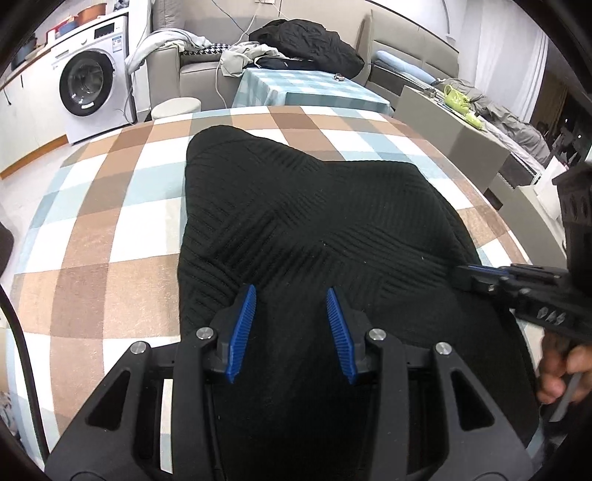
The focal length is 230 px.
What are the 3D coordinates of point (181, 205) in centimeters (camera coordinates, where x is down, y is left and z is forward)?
(-2.8, 10.5, 20.9)

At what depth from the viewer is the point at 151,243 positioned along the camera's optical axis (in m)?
0.18

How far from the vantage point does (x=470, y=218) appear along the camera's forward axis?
0.27 metres

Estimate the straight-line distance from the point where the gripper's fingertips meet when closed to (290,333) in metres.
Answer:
0.03

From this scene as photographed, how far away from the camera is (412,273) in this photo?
145mm

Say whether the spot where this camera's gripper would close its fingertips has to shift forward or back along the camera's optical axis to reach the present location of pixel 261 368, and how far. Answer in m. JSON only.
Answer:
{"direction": "back", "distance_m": 0.031}

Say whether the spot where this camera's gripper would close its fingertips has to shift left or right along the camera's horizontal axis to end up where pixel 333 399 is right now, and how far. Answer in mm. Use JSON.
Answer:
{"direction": "right", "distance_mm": 24}

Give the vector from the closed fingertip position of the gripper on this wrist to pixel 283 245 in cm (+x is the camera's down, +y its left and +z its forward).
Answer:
(-2.7, 0.3, 1.0)

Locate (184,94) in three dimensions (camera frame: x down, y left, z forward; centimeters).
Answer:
(-87.4, 64.5, 114.1)

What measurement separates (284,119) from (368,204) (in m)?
0.24

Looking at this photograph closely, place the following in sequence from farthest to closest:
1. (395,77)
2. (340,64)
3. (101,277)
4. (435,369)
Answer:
1. (395,77)
2. (340,64)
3. (101,277)
4. (435,369)

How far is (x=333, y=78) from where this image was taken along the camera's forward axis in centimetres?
114.6

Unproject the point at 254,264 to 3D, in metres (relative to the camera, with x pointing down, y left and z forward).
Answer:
(0.017, 0.019, 0.130)

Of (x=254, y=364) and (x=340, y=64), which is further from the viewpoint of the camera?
(x=340, y=64)

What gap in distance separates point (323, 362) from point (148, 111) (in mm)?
1841

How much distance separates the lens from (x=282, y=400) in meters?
0.09

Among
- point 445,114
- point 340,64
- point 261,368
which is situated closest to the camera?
point 261,368

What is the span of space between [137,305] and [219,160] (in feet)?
0.43

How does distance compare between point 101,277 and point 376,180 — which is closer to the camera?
point 101,277

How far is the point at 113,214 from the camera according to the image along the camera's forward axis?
0.19 m

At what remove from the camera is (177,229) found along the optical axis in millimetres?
190

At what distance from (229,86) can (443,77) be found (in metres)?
3.38

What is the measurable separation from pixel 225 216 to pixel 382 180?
0.16 metres

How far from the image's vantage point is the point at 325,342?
0.11m

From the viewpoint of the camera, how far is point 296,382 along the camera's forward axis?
3.87 inches
